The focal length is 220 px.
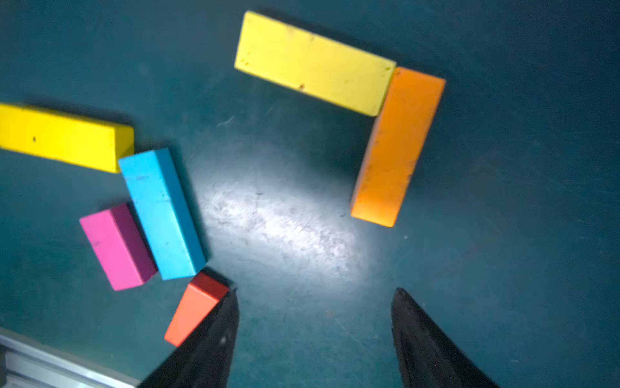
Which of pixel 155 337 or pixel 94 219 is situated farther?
pixel 155 337

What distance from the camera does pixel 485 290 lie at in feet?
0.532

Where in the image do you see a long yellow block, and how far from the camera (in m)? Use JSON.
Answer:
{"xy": [314, 62], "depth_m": 0.126}

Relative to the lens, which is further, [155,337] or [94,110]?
[155,337]

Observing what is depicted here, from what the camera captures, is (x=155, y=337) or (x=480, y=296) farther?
(x=155, y=337)

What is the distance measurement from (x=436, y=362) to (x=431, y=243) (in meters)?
0.107

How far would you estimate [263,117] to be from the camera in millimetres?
149

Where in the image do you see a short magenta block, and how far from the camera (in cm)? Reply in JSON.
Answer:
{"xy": [114, 248], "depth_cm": 16.5}

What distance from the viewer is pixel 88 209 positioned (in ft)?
0.581

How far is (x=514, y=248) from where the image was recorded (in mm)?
154

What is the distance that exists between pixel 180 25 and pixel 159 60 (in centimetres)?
2.6

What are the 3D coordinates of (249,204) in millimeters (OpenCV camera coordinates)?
(-45, 13, 163)

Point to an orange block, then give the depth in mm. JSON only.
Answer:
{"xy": [397, 147], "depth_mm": 132}

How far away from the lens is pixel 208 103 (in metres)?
0.150

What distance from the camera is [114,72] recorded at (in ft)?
0.497

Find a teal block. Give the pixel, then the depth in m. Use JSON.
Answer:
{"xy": [161, 215], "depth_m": 0.155}

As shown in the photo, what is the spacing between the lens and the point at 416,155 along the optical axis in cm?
13.1

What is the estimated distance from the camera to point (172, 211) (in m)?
0.154

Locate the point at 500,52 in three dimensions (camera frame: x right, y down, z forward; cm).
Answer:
(11.4, -7.4, 13.0)

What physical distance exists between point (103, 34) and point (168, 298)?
0.631ft

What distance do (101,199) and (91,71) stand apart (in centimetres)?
8.9

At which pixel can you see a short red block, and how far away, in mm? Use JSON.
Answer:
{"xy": [192, 311], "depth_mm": 172}
